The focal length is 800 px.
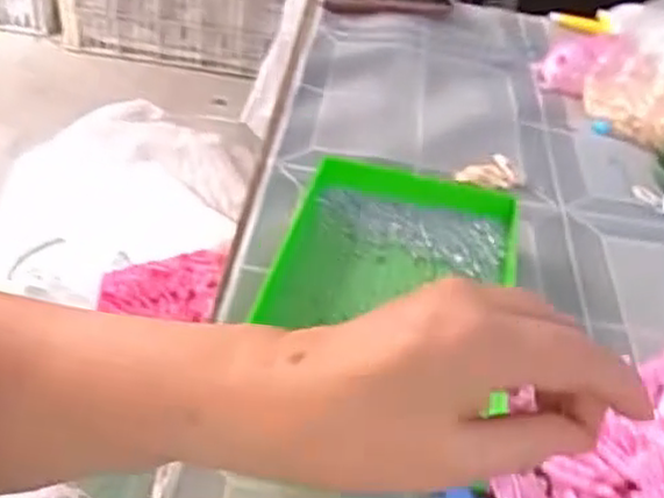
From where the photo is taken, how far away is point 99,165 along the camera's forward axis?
96.7 centimetres

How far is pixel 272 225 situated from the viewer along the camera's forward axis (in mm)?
579

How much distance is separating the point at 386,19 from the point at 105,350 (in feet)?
2.250

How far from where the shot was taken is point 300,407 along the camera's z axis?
27.4 cm

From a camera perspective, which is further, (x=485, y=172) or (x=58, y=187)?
(x=58, y=187)

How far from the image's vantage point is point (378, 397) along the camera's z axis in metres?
0.268

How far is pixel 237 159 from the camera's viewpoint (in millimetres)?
956

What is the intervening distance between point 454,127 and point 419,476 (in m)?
0.528

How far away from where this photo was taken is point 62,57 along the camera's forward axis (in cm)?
232.8

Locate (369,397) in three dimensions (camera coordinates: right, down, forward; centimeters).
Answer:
(1.3, 5.0, 26.8)

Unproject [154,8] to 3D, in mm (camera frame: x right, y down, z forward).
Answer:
(-509, -687, 2330)

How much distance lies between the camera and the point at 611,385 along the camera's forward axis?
0.922 ft

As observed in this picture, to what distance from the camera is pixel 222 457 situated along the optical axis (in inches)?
11.43

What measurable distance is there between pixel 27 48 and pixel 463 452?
7.885ft

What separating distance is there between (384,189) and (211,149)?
40.1 cm

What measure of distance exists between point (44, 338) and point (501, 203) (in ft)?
1.162

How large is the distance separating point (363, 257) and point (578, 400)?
25.8cm

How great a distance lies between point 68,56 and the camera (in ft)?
7.666

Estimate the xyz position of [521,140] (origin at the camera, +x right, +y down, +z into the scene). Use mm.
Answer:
(180, -102, 756)
